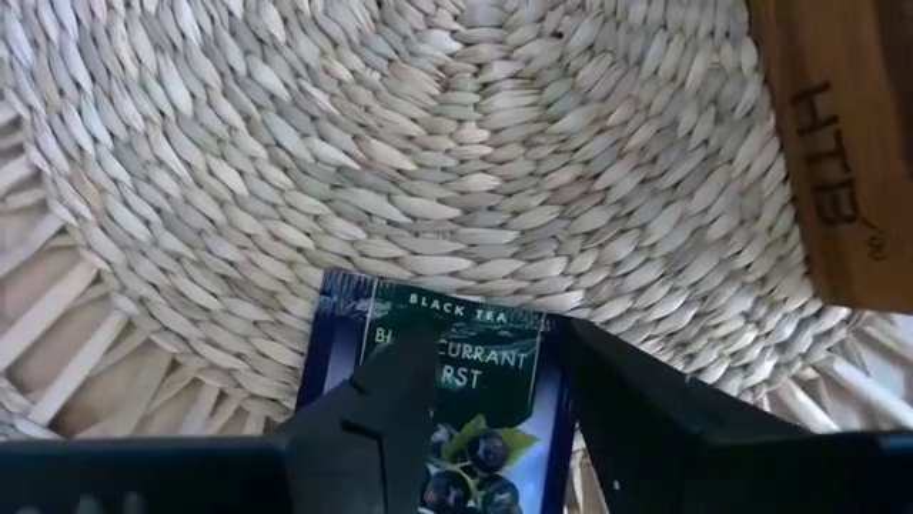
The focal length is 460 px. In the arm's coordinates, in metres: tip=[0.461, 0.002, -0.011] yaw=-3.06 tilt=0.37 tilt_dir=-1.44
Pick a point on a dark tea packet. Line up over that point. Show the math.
Dark tea packet: at (478, 363)
Going straight down, the gripper lands at: (512, 337)
Offset right in the picture ≈ -0.008 m
Offset up in the picture ≈ -0.003 m
Picture right, in the arm's axes = (cos(yaw), sin(yaw)) = (cos(-3.06), sin(-3.06)) = (-0.997, -0.082)
Picture up, in the arm's axes = (-sin(yaw), cos(yaw)) = (0.082, -0.997)
Move = offset right * picture right + offset up * picture up = -0.008 * (-0.997, -0.082) + (-0.003) * (0.082, -0.997) = (0.008, 0.004) m
Goal = tip + move = (0.461, 0.002) + (0.008, 0.004) = (0.469, 0.006) m
Length of the move = sqrt(0.008^2 + 0.004^2) = 0.009 m
Lined up before moving (within 0.02 m)? 0.009 < 0.02, so yes
